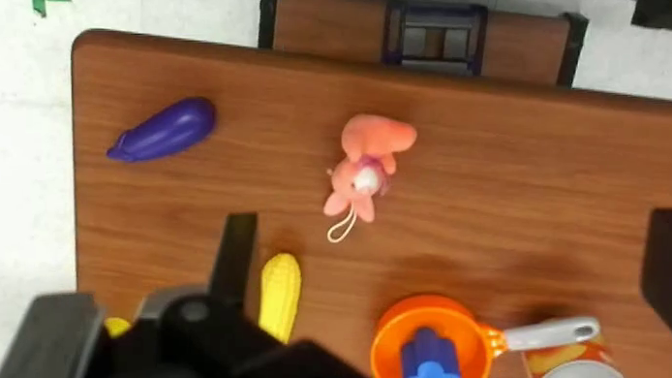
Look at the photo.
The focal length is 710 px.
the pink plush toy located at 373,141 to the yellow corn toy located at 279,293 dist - 14 cm
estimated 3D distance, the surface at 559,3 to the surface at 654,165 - 76 cm
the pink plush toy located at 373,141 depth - 46 cm
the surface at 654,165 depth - 50 cm
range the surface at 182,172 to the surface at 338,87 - 14 cm
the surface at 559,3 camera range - 118 cm
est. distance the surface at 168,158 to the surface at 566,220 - 30 cm
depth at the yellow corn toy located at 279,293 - 52 cm
